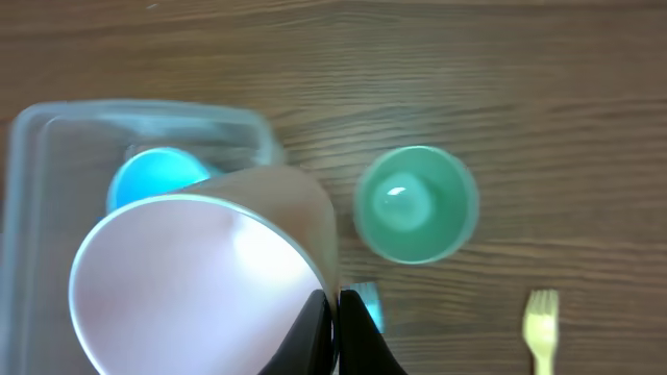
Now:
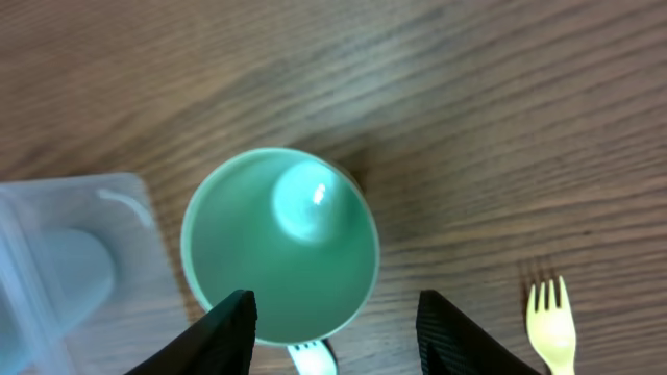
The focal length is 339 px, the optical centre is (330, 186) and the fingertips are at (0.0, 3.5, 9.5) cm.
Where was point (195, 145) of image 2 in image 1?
[331, 142]
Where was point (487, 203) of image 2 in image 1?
[516, 231]
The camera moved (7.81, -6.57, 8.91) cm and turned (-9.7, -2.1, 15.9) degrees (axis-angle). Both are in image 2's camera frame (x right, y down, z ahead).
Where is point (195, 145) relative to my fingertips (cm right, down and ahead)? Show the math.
Same point in image 1: (331, 142)
Lens distortion: small
Corrected for the turn = (331, 142) rotated by (9.7, 2.1, -15.9) degrees = (323, 82)
Shift in x = 323 - 195 = 128 px
Pixels from centre = 323 - 330 = -7 px
Depth = (focal length * move right - pixels from centre * move ahead) / shift = (339 * 7.81 - (-7) * 8.91) / 128 = (2647.59 - (-62.37)) / 128 = 2709.96 / 128 = 21.2 cm
Right of the camera = (x - centre x) * depth / focal length = (195 - 330) * 21.2 / 339 = -8.4 cm
Down from the camera = (y - centre y) * depth / focal length = (145 - 186) * 21.2 / 339 = -2.6 cm
From the fingertips = (right, down, depth) - fingertips = (-8.4, -2.6, 21.2) - (0.0, 3.5, 9.5) = (-8.4, -6.1, 11.7) cm
Between the fingers? no
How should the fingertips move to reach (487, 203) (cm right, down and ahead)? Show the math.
Same point in image 1: (516, 231)
Lens distortion: small
Corrected for the turn = (516, 231) rotated by (9.7, 2.1, -15.9) degrees = (531, 119)
Shift in y = 119 - 203 = -84 px
Pixels from centre = 119 - 186 = -67 px
Depth = (focal length * move down - pixels from centre * move ahead) / shift = (339 * (-6.57) - (-67) * 8.91) / (-84) = (-2227.23 - (-596.97)) / (-84) = -1630.26 / (-84) = 19.4 cm
Right of the camera = (x - centre x) * depth / focal length = (487 - 330) * 19.4 / 339 = 9.0 cm
Down from the camera = (y - centre y) * depth / focal length = (203 - 186) * 19.4 / 339 = 1.0 cm
From the fingertips = (right, down, depth) - fingertips = (9.0, 1.0, 19.4) - (0.0, 3.5, 9.5) = (9.0, -2.5, 9.9) cm
Between the fingers? no
